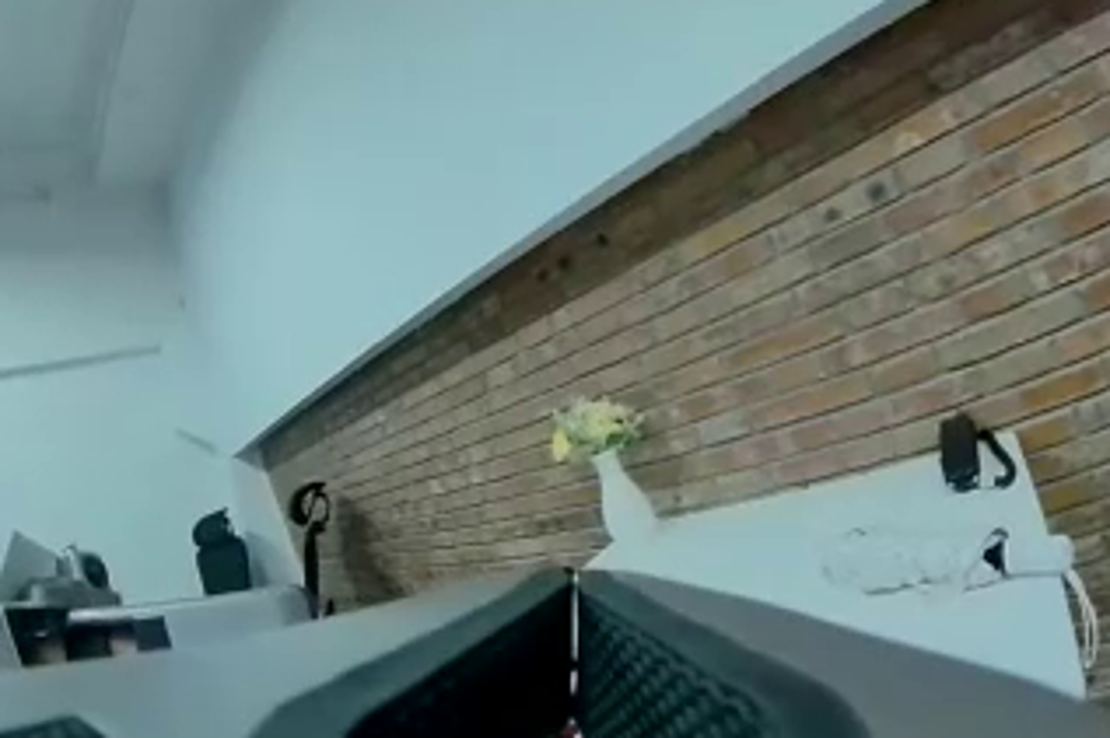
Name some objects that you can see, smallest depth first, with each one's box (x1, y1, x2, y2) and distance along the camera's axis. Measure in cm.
1. white vase: [592, 451, 658, 542]; 102.8 cm
2. yellow flower bouquet: [550, 399, 644, 462]; 104.9 cm

